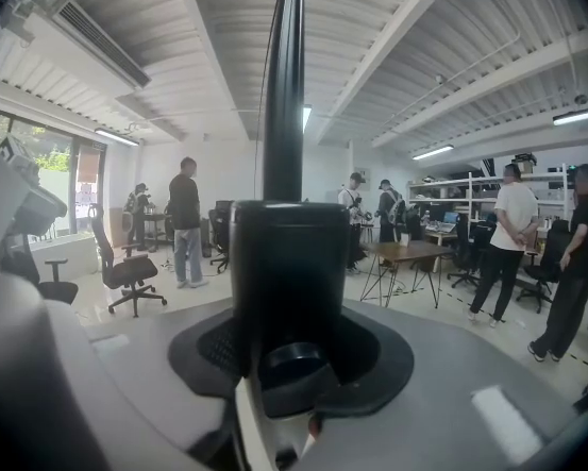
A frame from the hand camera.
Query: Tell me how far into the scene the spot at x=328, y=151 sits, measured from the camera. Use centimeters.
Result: 362.6 centimeters
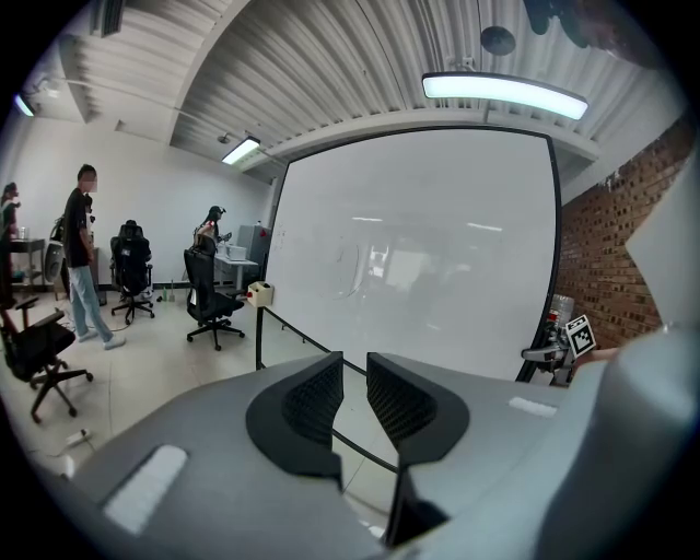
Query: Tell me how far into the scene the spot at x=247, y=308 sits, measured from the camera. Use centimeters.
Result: 253.3 centimeters
